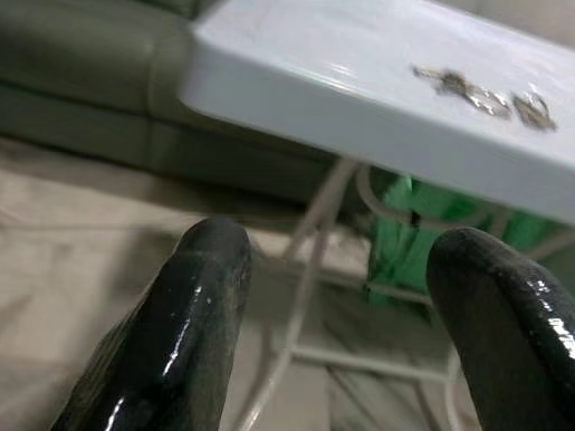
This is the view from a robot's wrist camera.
From the lens, pixel 298,310 is about 0.826 m away.
Pixel 403,422 is at a depth of 0.931 m.
The distance between the lens and pixel 339,420 is 0.901 m.
Of pixel 200,317 and pixel 13,5, the camera is farther from pixel 13,5.
Between pixel 278,36 and pixel 240,54, the greater distance from the camera belongs to pixel 278,36.
